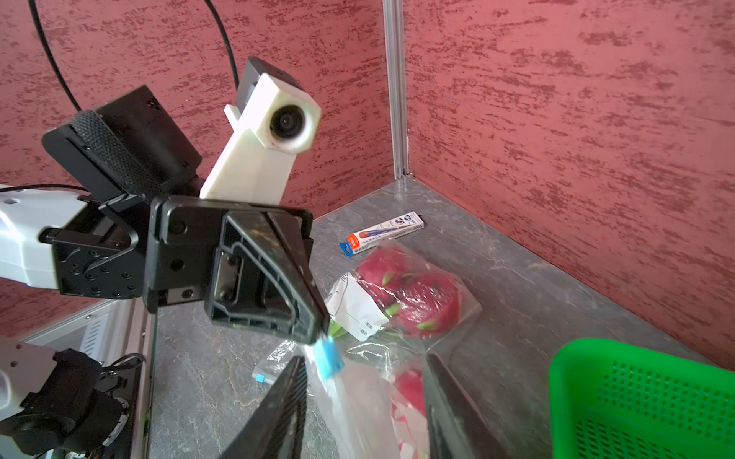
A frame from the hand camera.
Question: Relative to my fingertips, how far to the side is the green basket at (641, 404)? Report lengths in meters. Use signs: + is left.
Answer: -0.324

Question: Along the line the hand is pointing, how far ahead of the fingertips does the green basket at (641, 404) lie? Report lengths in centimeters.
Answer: 12.2

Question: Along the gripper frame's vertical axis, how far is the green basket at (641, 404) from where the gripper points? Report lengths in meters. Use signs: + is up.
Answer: -0.221

